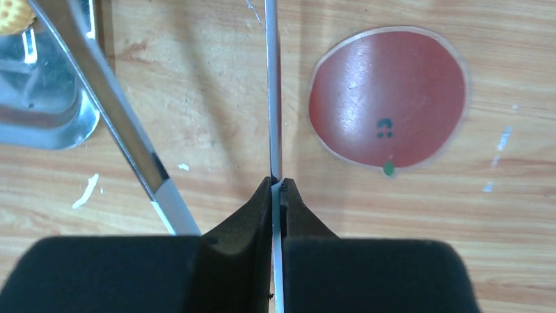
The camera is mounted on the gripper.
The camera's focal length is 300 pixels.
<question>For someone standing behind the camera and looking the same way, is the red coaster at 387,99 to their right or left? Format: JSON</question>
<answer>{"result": "right"}</answer>
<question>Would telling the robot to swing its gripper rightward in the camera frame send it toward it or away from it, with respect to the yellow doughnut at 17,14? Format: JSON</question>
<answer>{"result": "away from it"}</answer>
